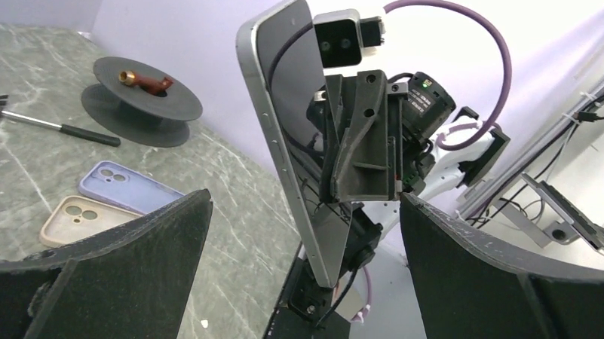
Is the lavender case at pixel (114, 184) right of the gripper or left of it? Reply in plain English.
Left, no doubt.
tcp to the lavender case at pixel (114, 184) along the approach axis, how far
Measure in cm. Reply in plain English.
Approx. 18.0 cm.
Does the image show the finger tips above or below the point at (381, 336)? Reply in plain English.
In the image, the finger tips are above the point at (381, 336).
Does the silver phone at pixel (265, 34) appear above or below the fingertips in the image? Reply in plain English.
The silver phone at pixel (265, 34) appears above the fingertips in the image.
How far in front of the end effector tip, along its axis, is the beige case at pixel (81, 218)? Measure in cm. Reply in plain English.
Around 11.0 cm forward.
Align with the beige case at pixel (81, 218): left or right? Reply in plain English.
My answer: left.
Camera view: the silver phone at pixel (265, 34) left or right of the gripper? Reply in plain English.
Left, that's it.
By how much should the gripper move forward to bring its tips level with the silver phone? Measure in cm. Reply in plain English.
The silver phone is 2.9 cm ahead.
